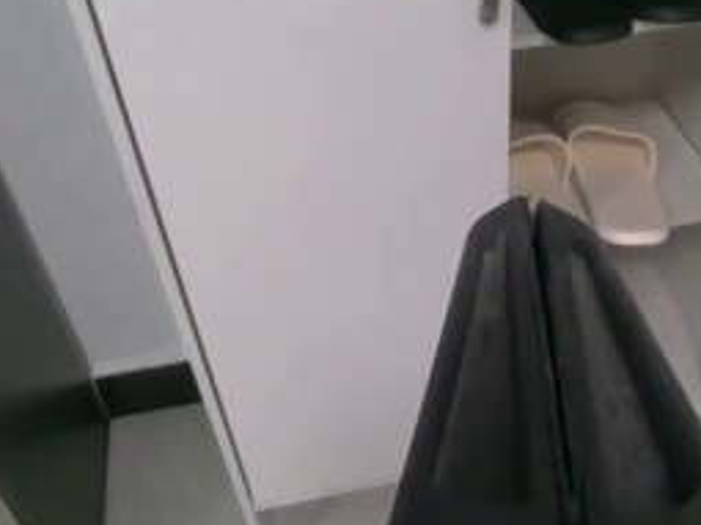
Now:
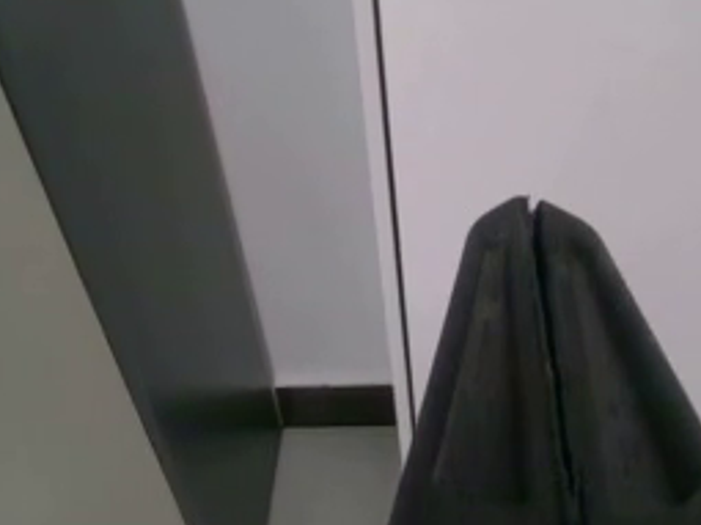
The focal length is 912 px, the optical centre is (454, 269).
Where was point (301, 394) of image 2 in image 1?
[121, 381]
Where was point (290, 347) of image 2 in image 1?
[99, 336]
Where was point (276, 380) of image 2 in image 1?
[93, 371]
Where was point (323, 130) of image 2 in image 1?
[91, 114]
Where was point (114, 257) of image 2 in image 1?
out of view
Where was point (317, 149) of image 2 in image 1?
[89, 134]
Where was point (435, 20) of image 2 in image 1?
out of view
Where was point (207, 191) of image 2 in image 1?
out of view
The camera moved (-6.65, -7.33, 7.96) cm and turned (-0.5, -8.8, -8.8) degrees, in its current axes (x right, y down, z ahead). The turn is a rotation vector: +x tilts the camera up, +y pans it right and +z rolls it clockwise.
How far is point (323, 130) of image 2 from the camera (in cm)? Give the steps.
Same point in image 1: (91, 114)
Lens distortion: small
Without the rotation = (91, 114) rotated by (0.5, 8.8, 8.8) degrees = (271, 72)
Parallax in y = 72 - 130 = -58 px
Pixels from centre = 72 - 269 = -197 px
Depth = (focal length × move down - pixels from centre × move ahead) / parallax = (912 × (-7.33) - (-197) × 7.96) / (-58) = (-6684.96 - (-1568.12)) / (-58) = -5116.84 / (-58) = 88.2 cm
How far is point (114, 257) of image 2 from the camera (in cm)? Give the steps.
Same point in image 1: out of view, so can't triangulate
Depth by eye ≈ 63.3 cm
